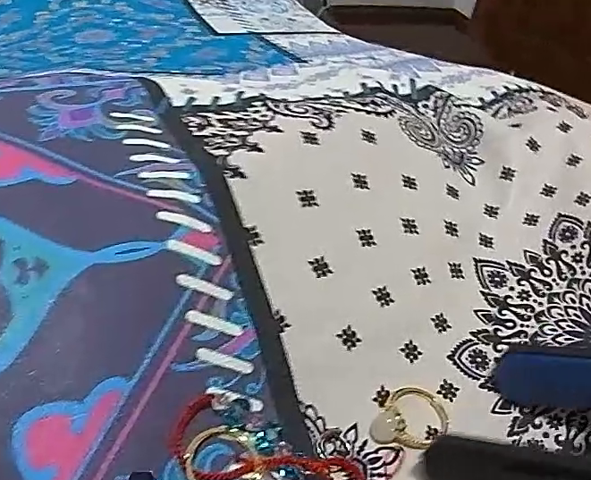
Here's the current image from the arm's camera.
| estimated depth of pixel 28,468 | 10.2 centimetres |
| the pale stone at 411,418 ↔ pixel 28,468 distance | 10.3 centimetres |
| closer: pixel 449,270 or the pale stone at 411,418 | the pale stone at 411,418 |
| depth of pixel 177,151 | 17.3 centimetres |
| range to pixel 355,437 | 13.8 centimetres |
